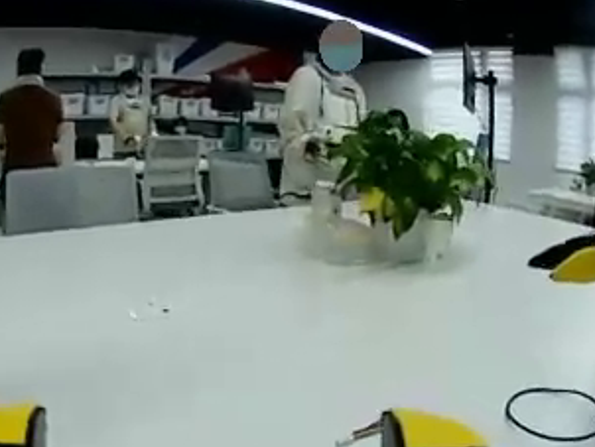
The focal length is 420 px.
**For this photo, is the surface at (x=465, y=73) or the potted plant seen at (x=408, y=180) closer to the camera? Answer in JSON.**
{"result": "potted plant seen at (x=408, y=180)"}

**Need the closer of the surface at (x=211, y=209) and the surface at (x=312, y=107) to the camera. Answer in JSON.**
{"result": "surface at (x=312, y=107)"}

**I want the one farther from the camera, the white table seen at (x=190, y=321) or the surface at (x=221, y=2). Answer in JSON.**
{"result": "surface at (x=221, y=2)"}

